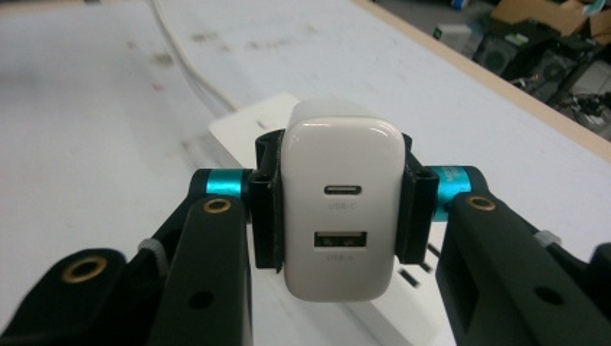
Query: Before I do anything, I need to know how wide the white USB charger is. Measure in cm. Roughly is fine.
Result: 3 centimetres
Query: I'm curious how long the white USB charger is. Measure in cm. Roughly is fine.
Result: 6 centimetres
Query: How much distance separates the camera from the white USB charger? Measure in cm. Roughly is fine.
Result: 9 centimetres
